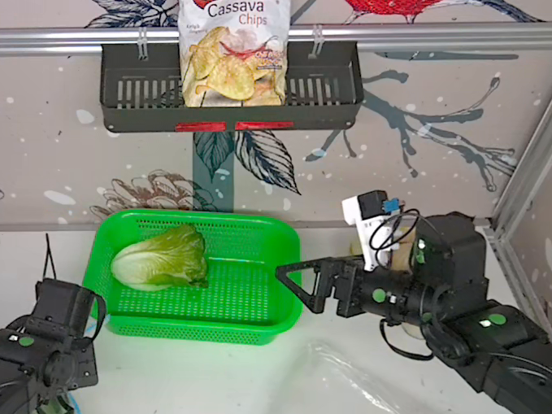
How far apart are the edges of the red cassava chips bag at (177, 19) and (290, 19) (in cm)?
16.8
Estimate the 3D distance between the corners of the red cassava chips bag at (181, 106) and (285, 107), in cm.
16.0
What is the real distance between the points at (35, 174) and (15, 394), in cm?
73.1
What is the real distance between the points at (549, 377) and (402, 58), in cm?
69.0
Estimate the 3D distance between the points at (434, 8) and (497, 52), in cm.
15.6
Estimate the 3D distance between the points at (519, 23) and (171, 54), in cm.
57.5
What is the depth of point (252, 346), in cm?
102.5
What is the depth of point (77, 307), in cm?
69.2
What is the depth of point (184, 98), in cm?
90.5
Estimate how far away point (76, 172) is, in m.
1.20
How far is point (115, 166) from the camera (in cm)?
119.1
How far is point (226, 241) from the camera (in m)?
1.15
